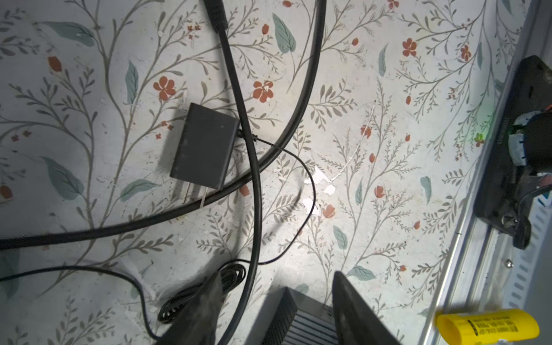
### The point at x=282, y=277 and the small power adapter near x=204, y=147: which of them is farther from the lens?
the point at x=282, y=277

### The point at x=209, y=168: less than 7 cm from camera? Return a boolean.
false

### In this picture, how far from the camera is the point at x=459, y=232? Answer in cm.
21.5 cm

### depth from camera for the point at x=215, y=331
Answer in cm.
8.5 cm

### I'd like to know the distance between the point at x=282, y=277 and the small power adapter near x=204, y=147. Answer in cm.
12.1 cm

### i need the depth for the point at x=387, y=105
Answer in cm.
19.4 cm

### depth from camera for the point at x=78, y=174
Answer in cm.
13.4 cm

